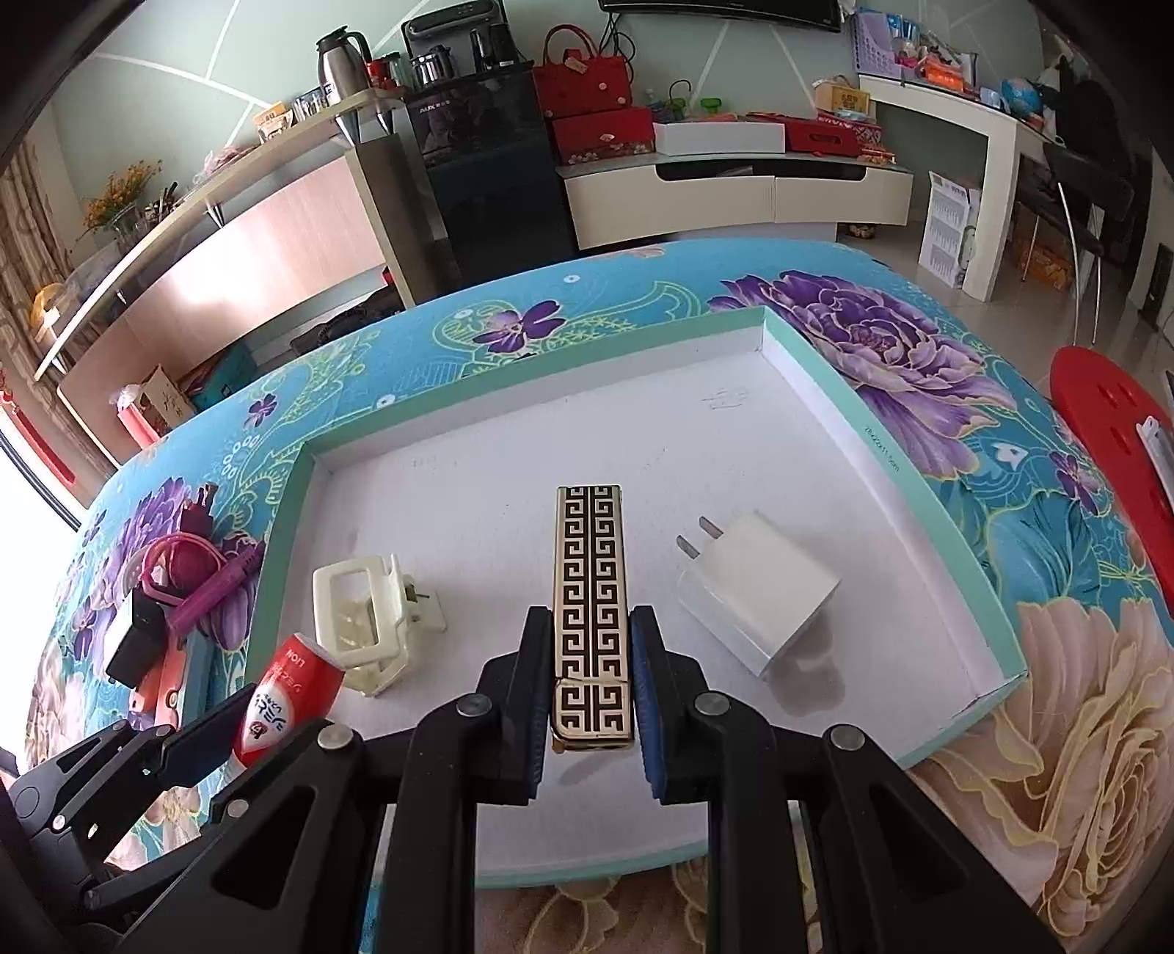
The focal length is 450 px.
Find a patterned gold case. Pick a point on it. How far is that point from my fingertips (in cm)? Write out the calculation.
Where the fingertips would meet: pixel (588, 628), depth: about 12.9 cm
Patterned gold case: pixel (593, 693), depth: about 9.9 cm
Forward = object depth - fingertip depth = 9.9 - 12.9 = -3.0 cm
Right of the fingertips: about 0.1 cm
Down from the fingertips: about 0.8 cm
Total distance = sqrt(forward^2 + right^2 + down^2) = sqrt((-3.0)^2 + 0.1^2 + 0.8^2) = 3.1 cm
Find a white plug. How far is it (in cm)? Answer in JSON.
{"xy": [756, 591], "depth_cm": 13.6}
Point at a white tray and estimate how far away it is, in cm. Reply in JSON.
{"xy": [698, 425], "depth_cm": 22.0}
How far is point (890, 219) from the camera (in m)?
1.140
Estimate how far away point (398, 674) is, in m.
0.164
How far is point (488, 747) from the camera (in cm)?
7.1
